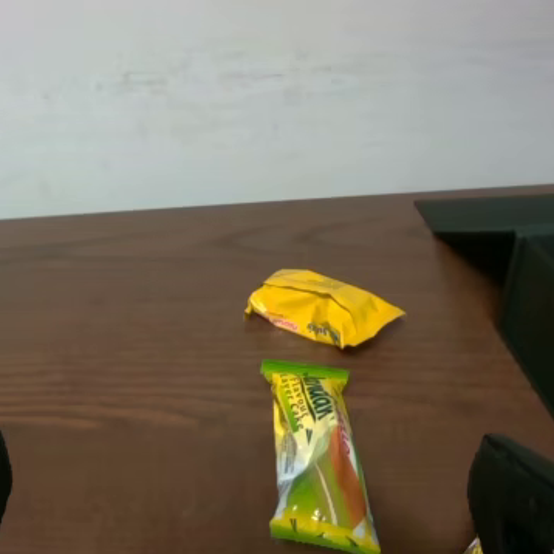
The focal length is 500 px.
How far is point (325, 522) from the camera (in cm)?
23.8
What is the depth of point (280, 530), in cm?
23.6
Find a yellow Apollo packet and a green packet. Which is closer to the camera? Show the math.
Yellow Apollo packet: at (316, 307), depth: about 37.8 cm
Green packet: at (322, 517), depth: about 23.9 cm
Compare the depths: 23.9 < 37.8
Answer: green packet
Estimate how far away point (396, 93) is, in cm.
57.9
